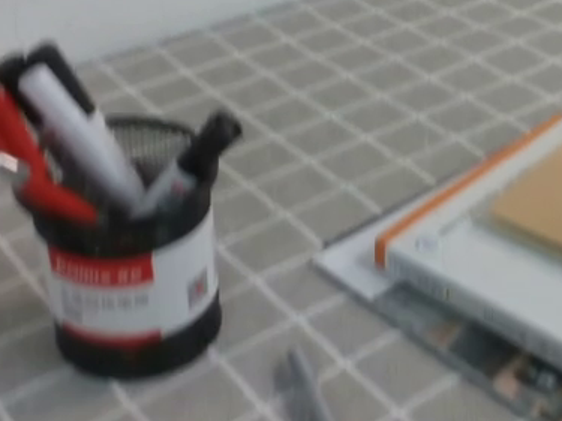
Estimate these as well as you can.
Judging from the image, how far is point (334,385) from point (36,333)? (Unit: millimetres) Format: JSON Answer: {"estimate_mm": 156}
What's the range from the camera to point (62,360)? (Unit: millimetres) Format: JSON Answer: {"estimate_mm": 458}
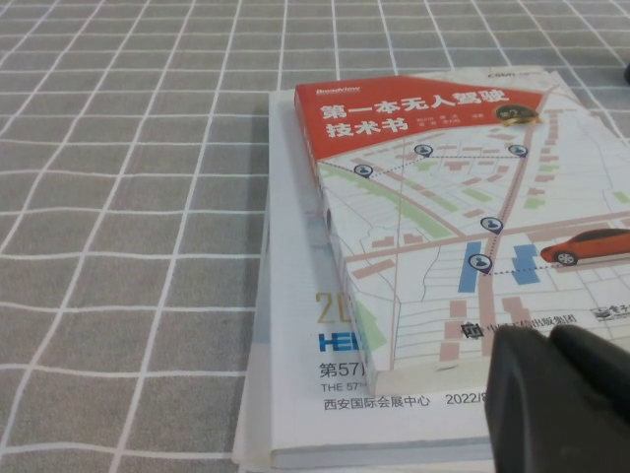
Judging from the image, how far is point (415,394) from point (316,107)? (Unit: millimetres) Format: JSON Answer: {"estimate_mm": 212}
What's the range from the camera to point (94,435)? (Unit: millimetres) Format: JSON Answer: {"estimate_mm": 254}
